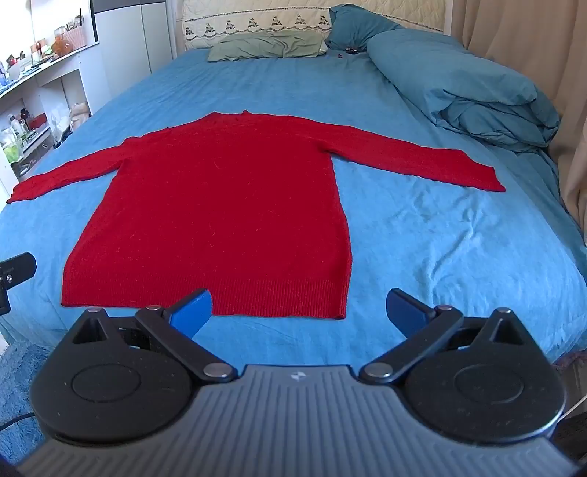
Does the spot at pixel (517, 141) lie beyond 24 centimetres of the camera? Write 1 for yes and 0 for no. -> 1
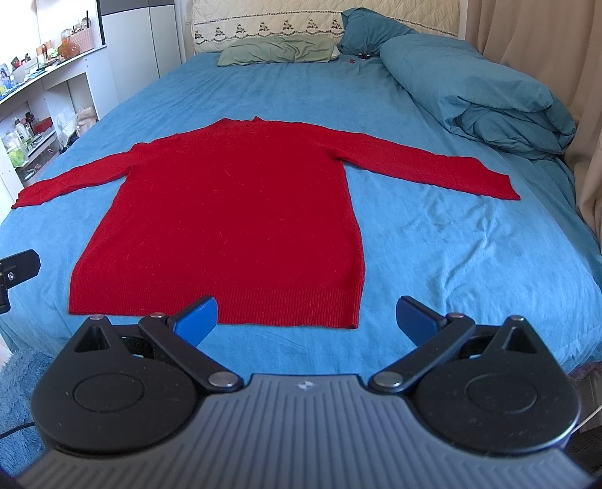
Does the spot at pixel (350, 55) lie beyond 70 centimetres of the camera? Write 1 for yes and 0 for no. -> 1
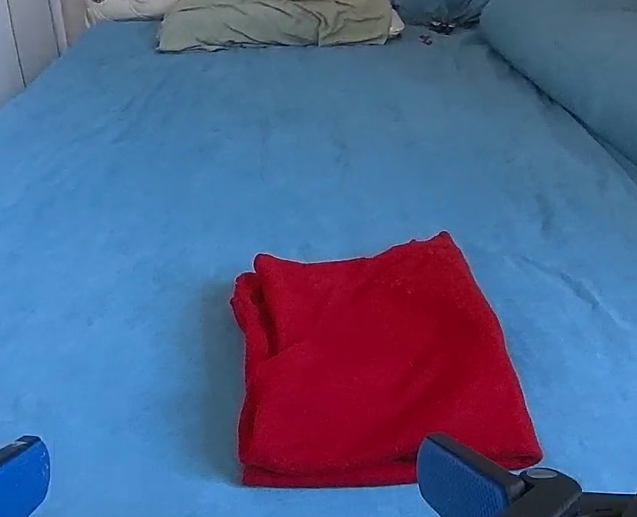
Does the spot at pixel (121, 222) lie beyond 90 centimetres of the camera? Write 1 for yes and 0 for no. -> 0
